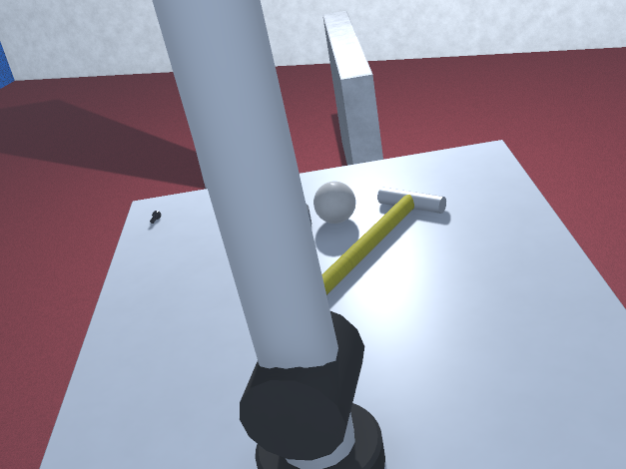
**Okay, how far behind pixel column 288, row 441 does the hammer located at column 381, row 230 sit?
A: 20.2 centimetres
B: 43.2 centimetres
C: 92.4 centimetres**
B

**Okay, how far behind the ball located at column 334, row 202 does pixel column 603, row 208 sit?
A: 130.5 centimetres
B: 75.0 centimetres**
A

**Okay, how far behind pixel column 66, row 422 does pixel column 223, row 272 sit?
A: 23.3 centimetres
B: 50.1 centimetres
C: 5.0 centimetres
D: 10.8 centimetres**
A

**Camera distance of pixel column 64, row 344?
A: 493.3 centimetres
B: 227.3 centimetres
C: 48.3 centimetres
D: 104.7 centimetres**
B

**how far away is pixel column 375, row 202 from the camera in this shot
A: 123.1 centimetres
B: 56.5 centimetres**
A

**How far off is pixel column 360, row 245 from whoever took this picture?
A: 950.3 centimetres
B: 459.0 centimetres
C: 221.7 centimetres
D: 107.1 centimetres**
D

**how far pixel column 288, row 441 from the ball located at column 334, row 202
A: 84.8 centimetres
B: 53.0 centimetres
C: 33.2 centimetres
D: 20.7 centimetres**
B

